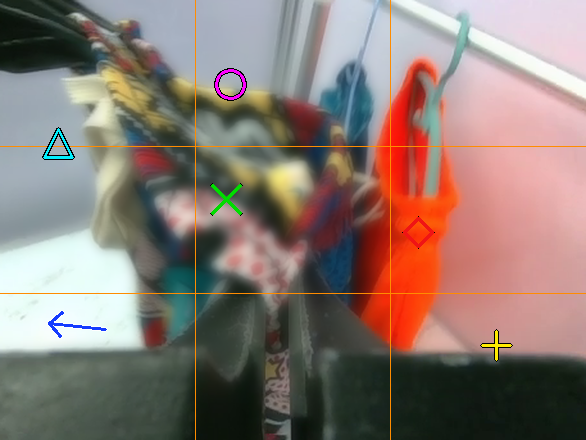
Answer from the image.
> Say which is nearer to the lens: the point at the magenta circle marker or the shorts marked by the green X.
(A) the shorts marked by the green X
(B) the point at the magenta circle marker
A
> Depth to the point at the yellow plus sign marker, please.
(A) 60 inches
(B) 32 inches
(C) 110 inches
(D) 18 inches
B
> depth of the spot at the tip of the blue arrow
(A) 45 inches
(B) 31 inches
B
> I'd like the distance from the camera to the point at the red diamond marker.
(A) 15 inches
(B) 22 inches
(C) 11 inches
A
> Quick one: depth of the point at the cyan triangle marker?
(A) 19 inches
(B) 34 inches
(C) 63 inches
B
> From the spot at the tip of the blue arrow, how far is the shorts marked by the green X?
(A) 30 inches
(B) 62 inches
A
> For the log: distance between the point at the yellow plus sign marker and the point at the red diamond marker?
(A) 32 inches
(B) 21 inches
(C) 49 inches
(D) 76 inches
B
